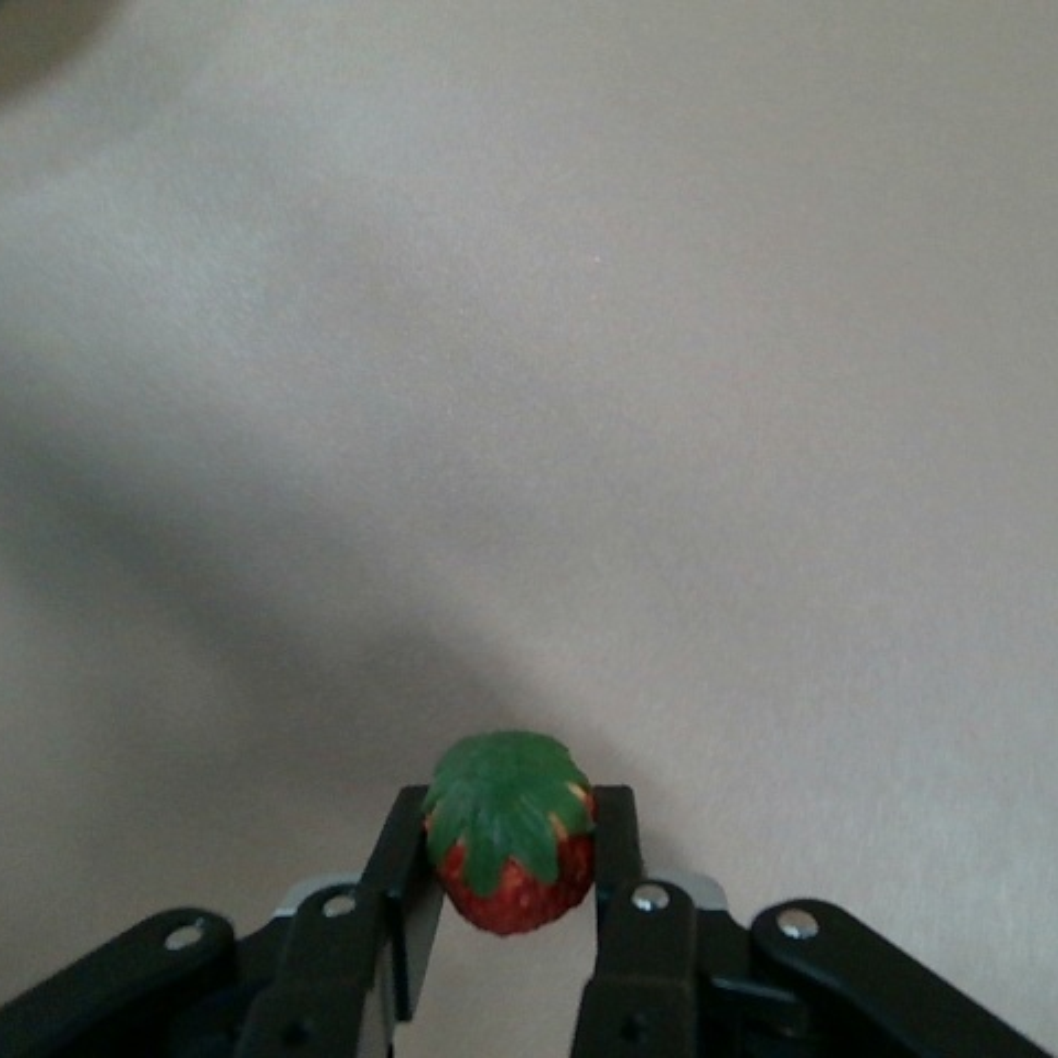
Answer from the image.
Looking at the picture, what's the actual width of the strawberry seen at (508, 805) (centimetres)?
2.6
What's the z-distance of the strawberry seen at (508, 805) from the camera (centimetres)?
13.5
